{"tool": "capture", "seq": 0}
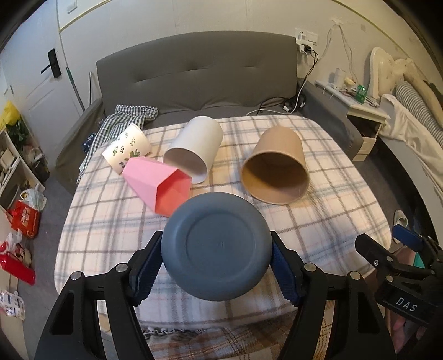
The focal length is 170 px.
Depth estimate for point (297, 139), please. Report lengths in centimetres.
21.4 cm
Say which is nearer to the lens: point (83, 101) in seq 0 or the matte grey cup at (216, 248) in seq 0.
the matte grey cup at (216, 248) in seq 0
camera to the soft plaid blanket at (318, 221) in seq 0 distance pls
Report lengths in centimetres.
20.7 cm
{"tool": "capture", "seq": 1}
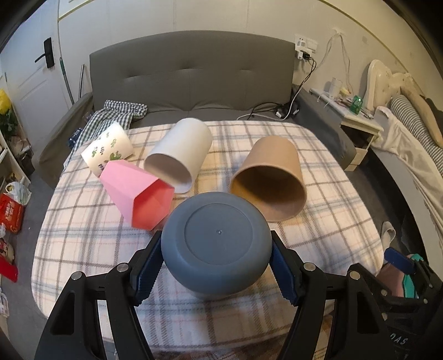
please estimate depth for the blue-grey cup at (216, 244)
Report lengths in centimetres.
8.8 cm
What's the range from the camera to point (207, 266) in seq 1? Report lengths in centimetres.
8.1 cm
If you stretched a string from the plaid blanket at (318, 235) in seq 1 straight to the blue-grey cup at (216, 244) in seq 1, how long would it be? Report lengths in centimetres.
18.3 cm
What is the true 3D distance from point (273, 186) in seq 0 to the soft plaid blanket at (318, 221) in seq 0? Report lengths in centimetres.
8.9 cm
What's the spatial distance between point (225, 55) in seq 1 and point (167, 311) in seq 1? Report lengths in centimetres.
95.4 cm
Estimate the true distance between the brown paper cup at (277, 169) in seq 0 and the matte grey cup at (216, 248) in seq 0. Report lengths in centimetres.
22.0 cm
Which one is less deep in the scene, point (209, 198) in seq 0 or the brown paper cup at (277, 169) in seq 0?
point (209, 198) in seq 0
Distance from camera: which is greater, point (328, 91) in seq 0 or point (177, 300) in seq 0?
point (328, 91) in seq 0
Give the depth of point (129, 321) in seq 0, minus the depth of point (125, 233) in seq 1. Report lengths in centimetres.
-14.9 cm
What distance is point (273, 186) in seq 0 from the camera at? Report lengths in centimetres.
25.0 cm
